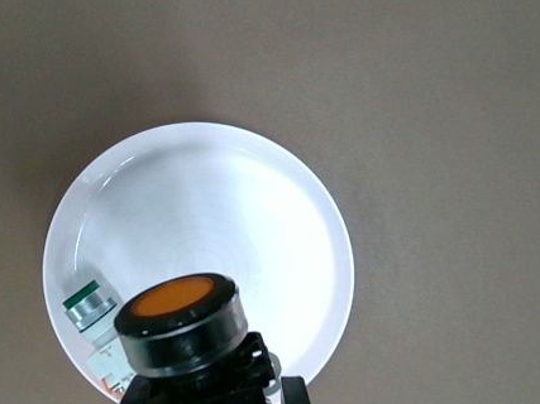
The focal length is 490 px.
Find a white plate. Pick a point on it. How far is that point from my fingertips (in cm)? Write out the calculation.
Where the fingertips would meet: pixel (218, 400), depth ≈ 16.4 cm
White plate: pixel (192, 196), depth ≈ 30.0 cm
Forward = object depth - fingertip depth = 30.0 - 16.4 = 13.6 cm
Right of the fingertips ≈ -2.5 cm
Down from the fingertips ≈ -7.6 cm
Total distance = √(forward² + right² + down²) = √(13.6² + (-2.5)² + (-7.6)²) = 15.8 cm
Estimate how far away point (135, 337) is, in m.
0.126
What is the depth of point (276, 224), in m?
0.301
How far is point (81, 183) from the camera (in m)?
0.286
